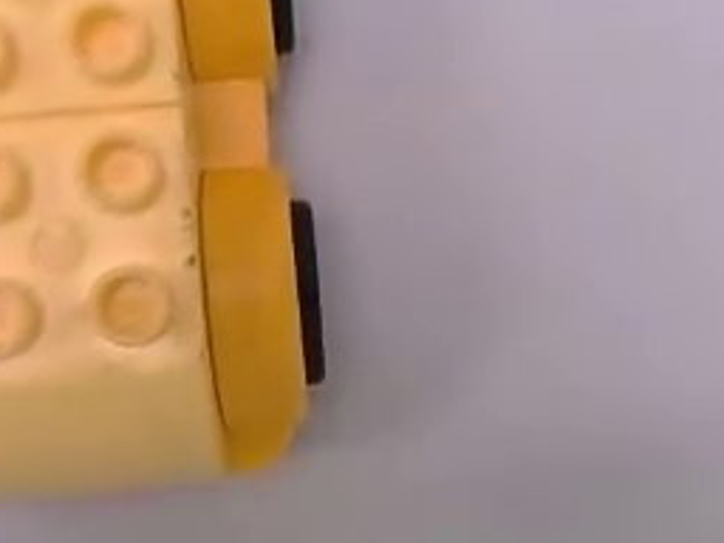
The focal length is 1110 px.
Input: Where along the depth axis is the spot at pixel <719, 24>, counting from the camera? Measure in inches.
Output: 7.0 inches, roughly.
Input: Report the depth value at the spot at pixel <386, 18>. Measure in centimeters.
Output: I'd estimate 17.6 centimeters.
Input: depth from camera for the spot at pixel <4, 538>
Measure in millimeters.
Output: The depth is 171 millimeters.
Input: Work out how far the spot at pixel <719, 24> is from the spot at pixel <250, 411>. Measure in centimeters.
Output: Estimated: 9.9 centimeters.
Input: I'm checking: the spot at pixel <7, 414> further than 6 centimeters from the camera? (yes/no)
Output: yes
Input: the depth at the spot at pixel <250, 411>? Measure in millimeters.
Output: Maybe 144 millimeters.
